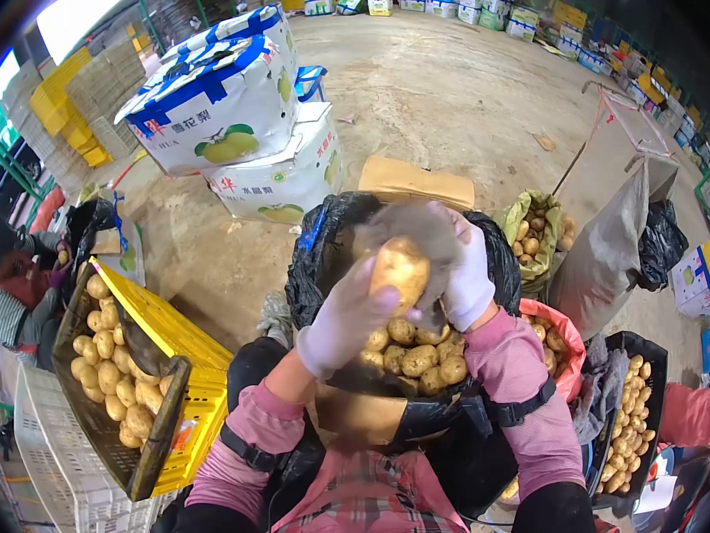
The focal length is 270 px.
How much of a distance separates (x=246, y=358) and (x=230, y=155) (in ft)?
1.954

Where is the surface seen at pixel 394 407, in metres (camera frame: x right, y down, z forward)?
(0.067, 0.234, 0.411)

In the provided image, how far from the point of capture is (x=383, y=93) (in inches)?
57.98

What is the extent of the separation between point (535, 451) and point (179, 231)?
142.5 centimetres

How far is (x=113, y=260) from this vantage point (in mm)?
805

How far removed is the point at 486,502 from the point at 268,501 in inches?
13.69

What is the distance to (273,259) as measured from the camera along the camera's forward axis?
98.9cm

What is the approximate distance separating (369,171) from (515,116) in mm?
1510

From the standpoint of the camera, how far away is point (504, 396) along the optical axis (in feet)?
0.789

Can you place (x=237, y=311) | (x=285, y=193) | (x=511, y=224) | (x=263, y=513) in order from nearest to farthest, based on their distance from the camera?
(x=263, y=513)
(x=511, y=224)
(x=285, y=193)
(x=237, y=311)

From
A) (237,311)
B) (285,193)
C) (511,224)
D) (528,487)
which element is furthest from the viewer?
(237,311)

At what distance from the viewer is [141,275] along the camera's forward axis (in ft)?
3.181

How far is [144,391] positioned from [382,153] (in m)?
1.269

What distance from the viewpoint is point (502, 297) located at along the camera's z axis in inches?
19.86

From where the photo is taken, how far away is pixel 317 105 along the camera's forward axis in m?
0.823

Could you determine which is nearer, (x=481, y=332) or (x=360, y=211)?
(x=481, y=332)

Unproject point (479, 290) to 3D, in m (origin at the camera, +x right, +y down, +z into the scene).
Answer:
(0.127, 0.023, 0.257)

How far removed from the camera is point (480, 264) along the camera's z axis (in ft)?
0.852

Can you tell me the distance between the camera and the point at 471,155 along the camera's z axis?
1174 millimetres

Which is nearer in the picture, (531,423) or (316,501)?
(531,423)

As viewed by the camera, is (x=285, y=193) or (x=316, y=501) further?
(x=285, y=193)

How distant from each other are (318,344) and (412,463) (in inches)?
13.24

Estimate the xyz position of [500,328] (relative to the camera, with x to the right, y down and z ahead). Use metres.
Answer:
(0.151, 0.062, 0.250)
